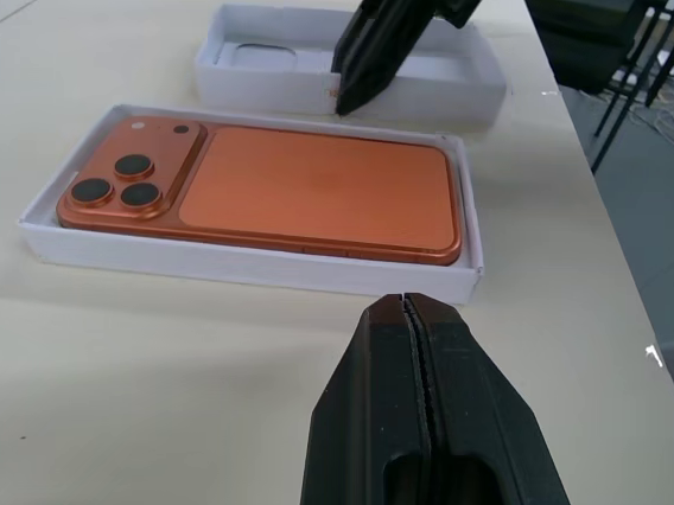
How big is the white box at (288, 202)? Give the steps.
Physical size ≈ 17.8 cm
Endpoints: (51, 180), (477, 221)
Apparent size = √((477 − 51)² + (221 − 180)²) = 428 px
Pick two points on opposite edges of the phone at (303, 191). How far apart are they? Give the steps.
Physical size ≈ 15.8 cm
Endpoints: (82, 169), (459, 208)
Apparent size = √((459 − 82)² + (208 − 169)²) = 379 px
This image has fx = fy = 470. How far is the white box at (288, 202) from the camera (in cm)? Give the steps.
Distance = focal length × physical size / apparent size = 470 × 17.8 / 428 = 19.5 cm
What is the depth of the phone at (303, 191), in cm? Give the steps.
Distance = focal length × physical size / apparent size = 470 × 15.8 / 379 = 19.6 cm
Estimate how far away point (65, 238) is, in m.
0.180
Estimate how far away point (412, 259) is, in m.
0.180
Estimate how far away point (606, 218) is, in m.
0.240
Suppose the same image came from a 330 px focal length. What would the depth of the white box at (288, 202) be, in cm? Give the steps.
Distance = focal length × physical size / apparent size = 330 × 17.8 / 428 = 13.7 cm
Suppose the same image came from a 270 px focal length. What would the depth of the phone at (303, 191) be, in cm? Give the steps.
Distance = focal length × physical size / apparent size = 270 × 15.8 / 379 = 11.3 cm
